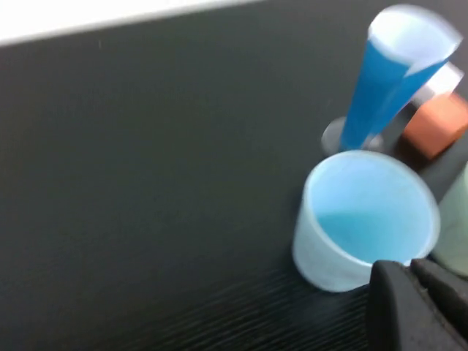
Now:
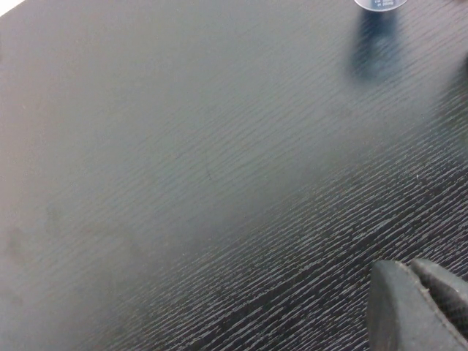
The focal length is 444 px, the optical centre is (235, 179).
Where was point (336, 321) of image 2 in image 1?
out of view
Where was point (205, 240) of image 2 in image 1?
out of view
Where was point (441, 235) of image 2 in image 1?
out of view
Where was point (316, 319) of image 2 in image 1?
out of view
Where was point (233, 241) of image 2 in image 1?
out of view
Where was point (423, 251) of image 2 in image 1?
out of view
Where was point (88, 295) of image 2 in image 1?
out of view
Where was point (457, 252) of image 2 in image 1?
out of view
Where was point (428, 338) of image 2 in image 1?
on the gripper
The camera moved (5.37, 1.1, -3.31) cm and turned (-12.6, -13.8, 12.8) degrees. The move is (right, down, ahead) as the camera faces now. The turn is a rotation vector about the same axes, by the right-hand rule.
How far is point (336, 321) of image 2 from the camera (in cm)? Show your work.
In image 1: out of view, so can't triangulate
Estimated depth ≈ 31.0 cm
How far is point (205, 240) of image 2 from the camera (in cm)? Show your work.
In image 1: out of view, so can't triangulate
Estimated depth ≈ 36.0 cm
